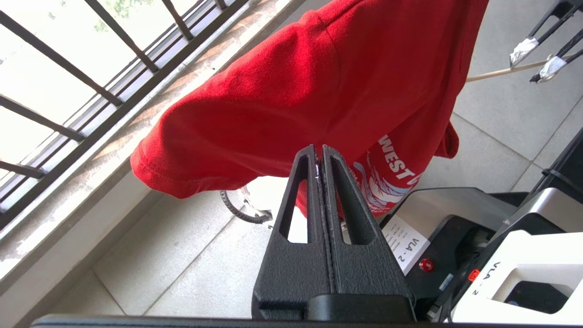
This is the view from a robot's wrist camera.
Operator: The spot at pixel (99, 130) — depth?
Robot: Estimated at 0.775 m.
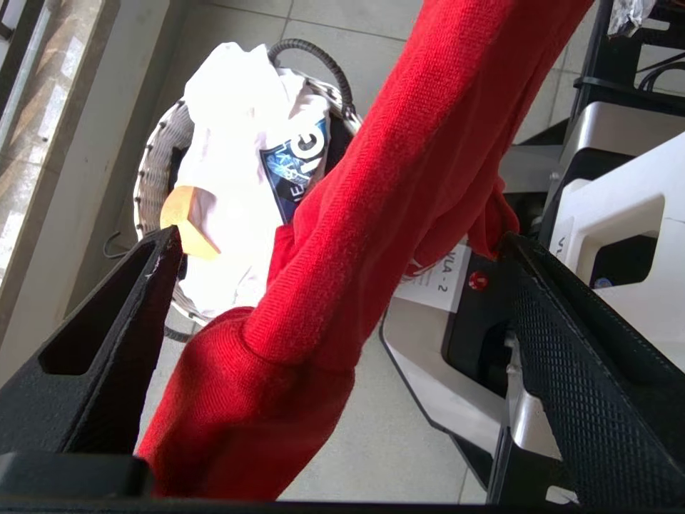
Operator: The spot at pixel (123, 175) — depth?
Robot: Estimated at 0.987 m.
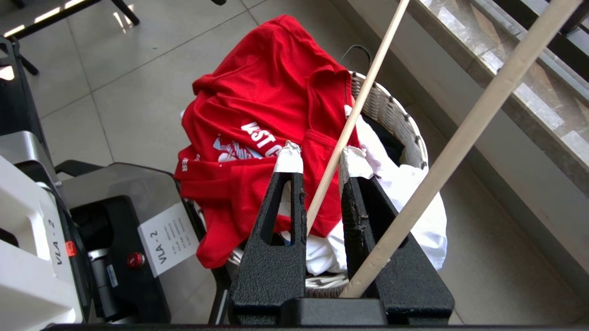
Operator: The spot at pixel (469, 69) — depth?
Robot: Estimated at 0.582 m.
